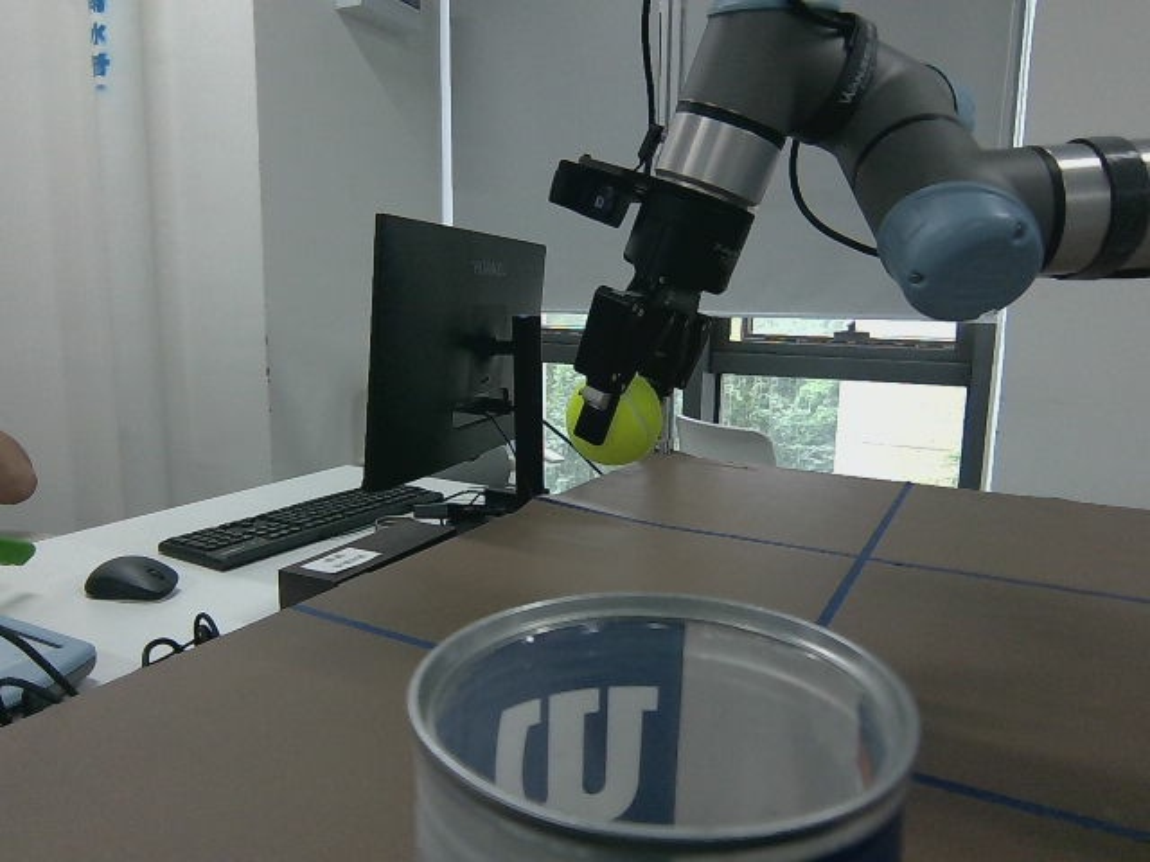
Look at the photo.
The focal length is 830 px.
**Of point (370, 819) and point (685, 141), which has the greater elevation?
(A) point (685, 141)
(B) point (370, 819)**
(A)

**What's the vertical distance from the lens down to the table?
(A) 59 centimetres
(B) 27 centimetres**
(B)

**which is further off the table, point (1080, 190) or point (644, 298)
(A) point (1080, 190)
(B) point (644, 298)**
(A)

